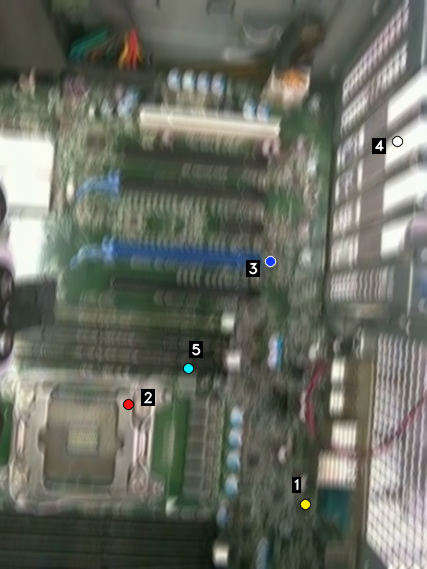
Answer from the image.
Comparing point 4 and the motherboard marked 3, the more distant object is the motherboard marked 3.
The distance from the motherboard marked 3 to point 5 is 8.4 centimetres.
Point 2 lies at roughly 26.9 centimetres from the camera.
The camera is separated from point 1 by 28.4 centimetres.
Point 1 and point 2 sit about 12.8 centimetres from each other.
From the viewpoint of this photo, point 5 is 27.8 centimetres away.
